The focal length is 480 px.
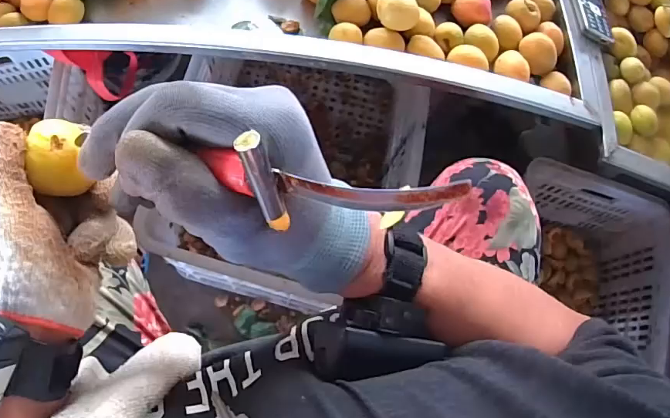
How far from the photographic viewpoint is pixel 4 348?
0.564 ft

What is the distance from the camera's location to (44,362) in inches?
8.31

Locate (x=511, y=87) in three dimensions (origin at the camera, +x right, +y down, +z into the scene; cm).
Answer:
(20.8, -13.5, 50.4)

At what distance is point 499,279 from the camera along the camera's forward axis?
0.28 meters

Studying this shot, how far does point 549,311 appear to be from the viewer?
0.925ft

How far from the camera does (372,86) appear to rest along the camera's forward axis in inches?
39.46

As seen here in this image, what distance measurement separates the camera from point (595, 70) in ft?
1.78

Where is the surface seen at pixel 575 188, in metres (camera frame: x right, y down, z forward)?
(0.438, -0.041, 0.773)

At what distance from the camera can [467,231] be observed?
426 mm

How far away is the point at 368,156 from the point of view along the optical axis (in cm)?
93.1

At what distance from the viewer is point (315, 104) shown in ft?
3.27
